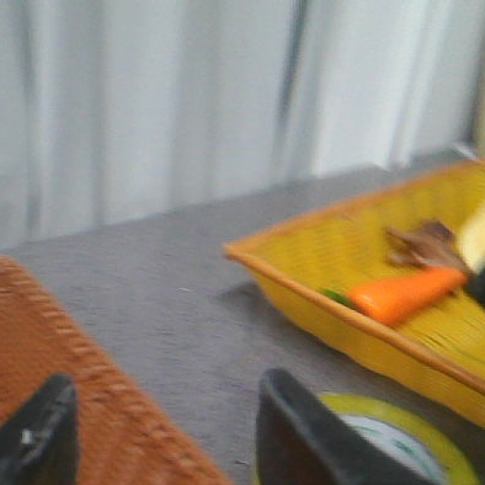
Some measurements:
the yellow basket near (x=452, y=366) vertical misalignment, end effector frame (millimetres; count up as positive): -113
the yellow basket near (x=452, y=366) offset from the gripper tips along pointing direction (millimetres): 229
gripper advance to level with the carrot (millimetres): 342
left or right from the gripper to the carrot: right
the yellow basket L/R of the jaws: right
